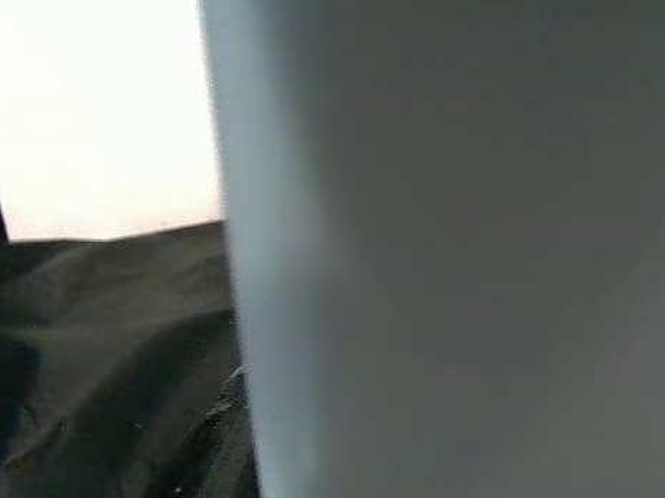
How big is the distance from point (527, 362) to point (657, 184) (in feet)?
0.053

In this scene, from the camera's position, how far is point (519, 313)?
42 millimetres

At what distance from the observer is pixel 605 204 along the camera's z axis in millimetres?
40

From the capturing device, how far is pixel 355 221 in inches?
1.72

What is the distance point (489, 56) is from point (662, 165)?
1.4 cm

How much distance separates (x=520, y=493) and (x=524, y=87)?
0.033m

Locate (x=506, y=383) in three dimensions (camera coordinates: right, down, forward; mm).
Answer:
(14, 11, 45)

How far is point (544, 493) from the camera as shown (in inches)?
1.88

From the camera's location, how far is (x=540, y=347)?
0.142 ft

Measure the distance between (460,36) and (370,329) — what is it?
0.073 feet

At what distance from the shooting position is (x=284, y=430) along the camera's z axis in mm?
52

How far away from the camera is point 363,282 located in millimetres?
44

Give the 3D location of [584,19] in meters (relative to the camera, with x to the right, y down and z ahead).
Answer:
(0.017, -0.015, 0.037)

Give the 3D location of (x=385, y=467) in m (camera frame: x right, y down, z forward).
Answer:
(0.005, 0.019, 0.048)

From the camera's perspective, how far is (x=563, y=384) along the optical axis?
0.044 meters

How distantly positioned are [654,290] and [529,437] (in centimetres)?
1.5

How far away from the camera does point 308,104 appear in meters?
0.044
